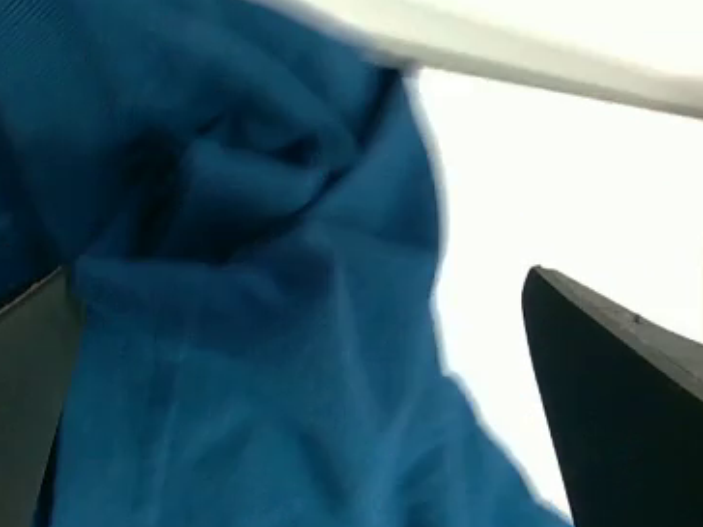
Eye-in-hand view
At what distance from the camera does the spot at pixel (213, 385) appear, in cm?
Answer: Its depth is about 18.6 centimeters.
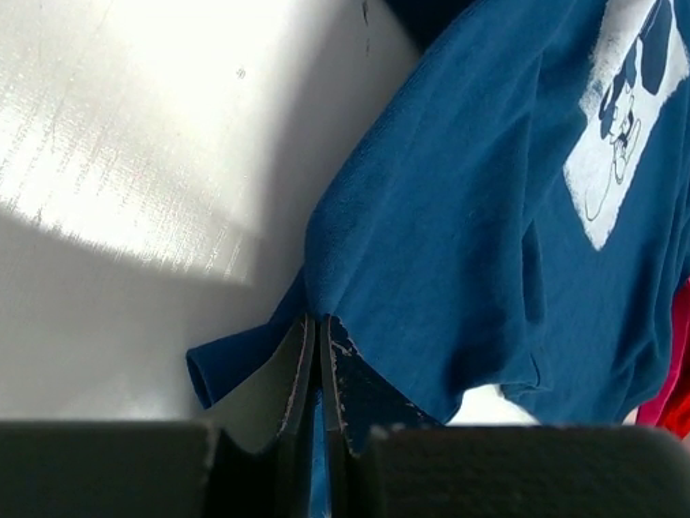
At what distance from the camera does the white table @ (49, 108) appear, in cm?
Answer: Its depth is about 9.7 centimeters.
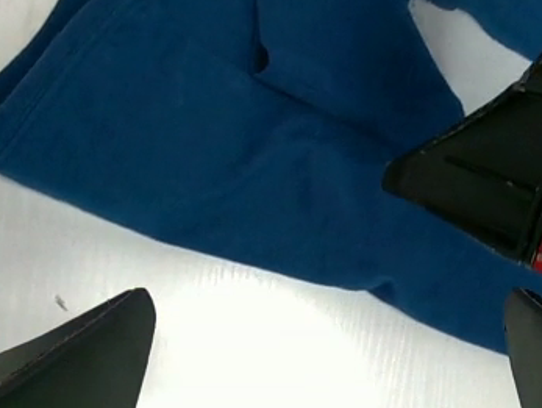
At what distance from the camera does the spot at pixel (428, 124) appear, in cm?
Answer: Its depth is about 32.4 centimeters.
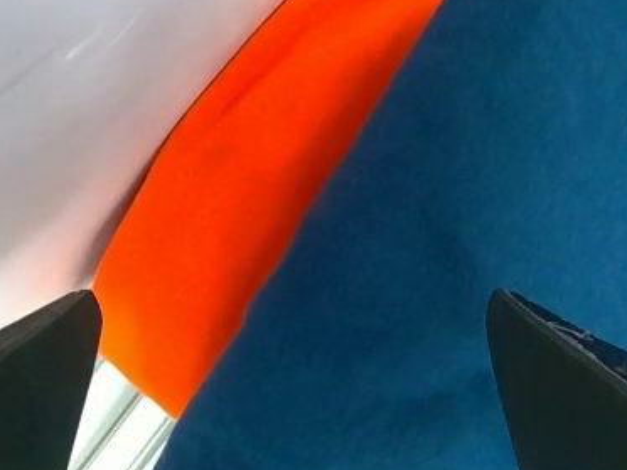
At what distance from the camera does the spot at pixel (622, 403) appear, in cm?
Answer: Its depth is about 9.0 centimeters.
